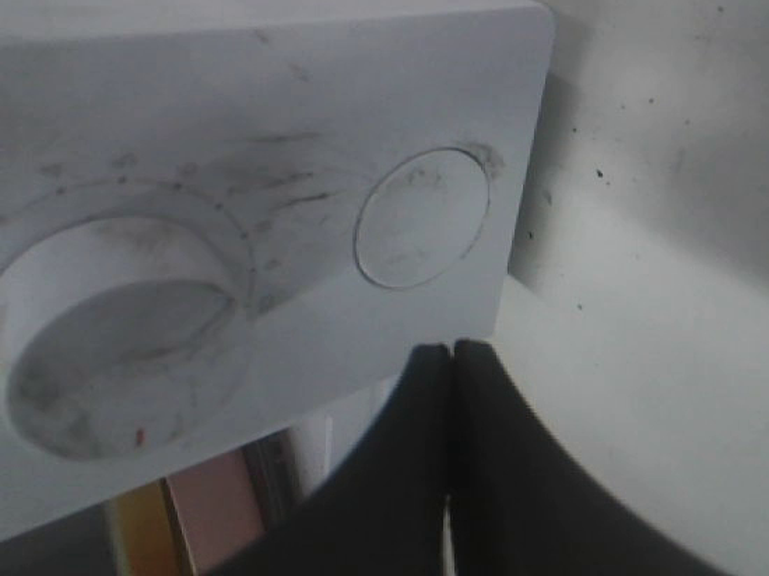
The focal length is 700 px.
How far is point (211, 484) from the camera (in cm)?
26.0
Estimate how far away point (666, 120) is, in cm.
15.1
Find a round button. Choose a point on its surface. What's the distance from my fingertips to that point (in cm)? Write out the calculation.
Where the fingertips would meet: pixel (447, 395), depth ≈ 12.0 cm
Round button: pixel (424, 218), depth ≈ 15.0 cm
Ahead = object depth − fingertip depth = 15.0 − 12.0 = 3.0 cm
Right of the fingertips ≈ -0.5 cm
Down from the fingertips ≈ -3.0 cm
Straight-line distance = √(ahead² + right² + down²) = √(3.0² + (-0.5)² + (-3.0)²) = 4.3 cm
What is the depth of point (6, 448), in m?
0.119
